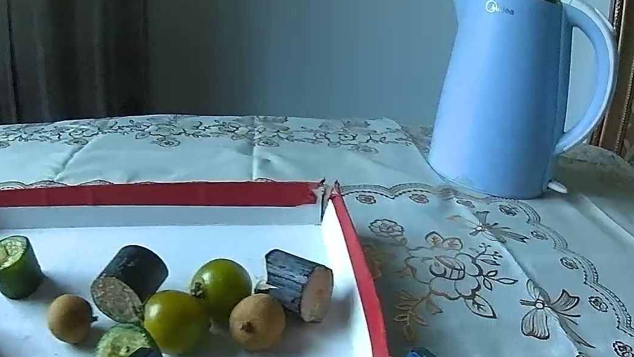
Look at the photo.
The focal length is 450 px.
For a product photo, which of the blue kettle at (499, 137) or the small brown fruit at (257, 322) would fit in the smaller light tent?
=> the small brown fruit
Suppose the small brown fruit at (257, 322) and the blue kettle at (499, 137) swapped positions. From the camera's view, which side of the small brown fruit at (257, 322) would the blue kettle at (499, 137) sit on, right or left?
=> left
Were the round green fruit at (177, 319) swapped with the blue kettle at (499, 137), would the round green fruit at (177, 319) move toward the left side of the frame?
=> no
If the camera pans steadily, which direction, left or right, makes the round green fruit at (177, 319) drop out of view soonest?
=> right
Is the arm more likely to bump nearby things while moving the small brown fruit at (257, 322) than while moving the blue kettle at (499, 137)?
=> no
